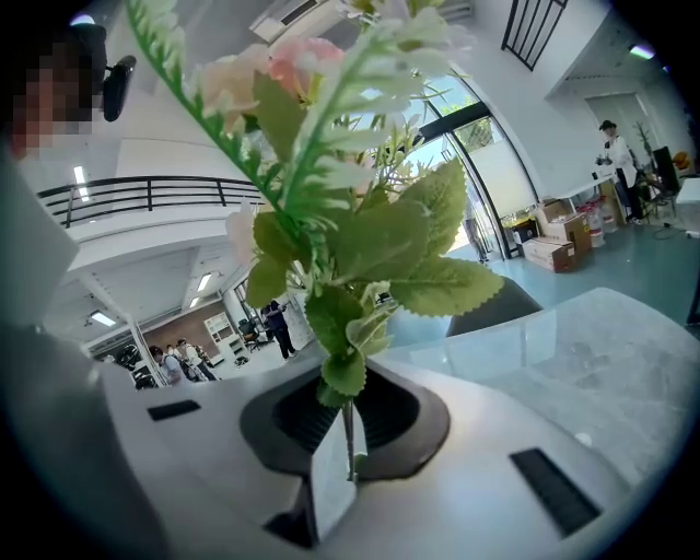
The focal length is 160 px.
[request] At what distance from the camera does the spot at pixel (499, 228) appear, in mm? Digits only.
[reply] 2232
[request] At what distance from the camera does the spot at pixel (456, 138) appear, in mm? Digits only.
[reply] 2088
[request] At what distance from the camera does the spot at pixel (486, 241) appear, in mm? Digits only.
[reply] 2649
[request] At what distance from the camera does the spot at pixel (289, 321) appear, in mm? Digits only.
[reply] 3864
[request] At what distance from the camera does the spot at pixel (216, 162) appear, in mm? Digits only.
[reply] 2568
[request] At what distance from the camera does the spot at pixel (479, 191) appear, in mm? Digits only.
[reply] 2271
